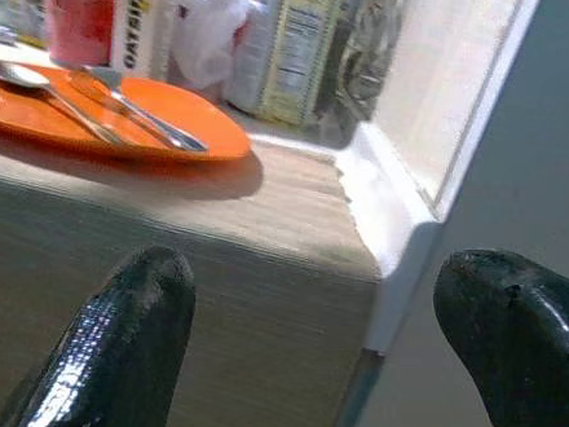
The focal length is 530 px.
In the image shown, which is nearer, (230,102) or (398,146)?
(398,146)

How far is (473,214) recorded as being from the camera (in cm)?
22.1

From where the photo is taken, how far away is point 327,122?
627 mm

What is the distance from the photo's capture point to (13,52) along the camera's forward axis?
1.846 ft

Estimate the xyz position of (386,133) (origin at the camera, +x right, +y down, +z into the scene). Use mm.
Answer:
(78, -61, 410)

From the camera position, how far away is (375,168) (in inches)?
14.04

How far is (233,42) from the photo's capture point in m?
0.552

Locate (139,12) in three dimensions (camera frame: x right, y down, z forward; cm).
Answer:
(-13.7, -18.9, 50.0)

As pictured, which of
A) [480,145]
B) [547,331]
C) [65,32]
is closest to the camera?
[547,331]

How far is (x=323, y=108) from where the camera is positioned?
0.608 meters

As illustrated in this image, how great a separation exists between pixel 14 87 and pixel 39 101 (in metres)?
0.030

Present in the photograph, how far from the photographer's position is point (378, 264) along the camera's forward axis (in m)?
0.245

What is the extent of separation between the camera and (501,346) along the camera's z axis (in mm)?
81

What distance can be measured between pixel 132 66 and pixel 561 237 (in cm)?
42.9

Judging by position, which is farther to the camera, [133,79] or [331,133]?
[331,133]

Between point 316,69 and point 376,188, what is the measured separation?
0.906 feet

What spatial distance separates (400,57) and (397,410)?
0.300 meters

